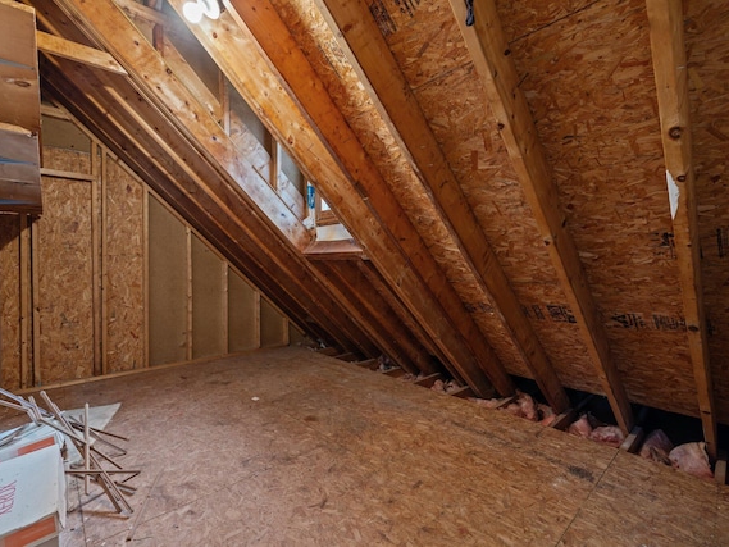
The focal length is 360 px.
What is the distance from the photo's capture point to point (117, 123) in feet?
10.1

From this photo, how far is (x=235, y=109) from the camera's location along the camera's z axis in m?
3.11

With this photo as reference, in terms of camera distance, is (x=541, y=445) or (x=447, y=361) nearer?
(x=541, y=445)

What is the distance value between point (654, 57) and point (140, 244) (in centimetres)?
448

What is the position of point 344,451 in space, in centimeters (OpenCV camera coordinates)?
(-13, 110, 223)

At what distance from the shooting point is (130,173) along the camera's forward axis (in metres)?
3.88

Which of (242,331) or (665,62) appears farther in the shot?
(242,331)

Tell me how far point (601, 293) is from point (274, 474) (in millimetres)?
2033

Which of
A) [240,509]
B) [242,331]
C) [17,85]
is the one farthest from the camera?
[242,331]

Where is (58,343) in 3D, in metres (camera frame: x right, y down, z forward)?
(-3.06, 0.70, 3.58)

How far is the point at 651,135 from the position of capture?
127 cm

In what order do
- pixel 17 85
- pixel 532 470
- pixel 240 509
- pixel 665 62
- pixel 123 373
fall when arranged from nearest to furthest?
pixel 665 62 → pixel 17 85 → pixel 240 509 → pixel 532 470 → pixel 123 373

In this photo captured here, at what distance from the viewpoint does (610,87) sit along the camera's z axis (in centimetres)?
124

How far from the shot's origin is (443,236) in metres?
2.16

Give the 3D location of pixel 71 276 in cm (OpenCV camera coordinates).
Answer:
(-297, 3, 363)

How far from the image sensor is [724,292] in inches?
64.0

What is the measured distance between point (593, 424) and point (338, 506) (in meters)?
2.09

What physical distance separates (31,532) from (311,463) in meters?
1.29

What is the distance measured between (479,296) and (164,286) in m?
3.58

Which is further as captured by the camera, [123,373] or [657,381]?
[123,373]

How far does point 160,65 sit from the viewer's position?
2.10 m

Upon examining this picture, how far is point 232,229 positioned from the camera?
3626 mm

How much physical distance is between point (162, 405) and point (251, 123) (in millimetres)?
2663
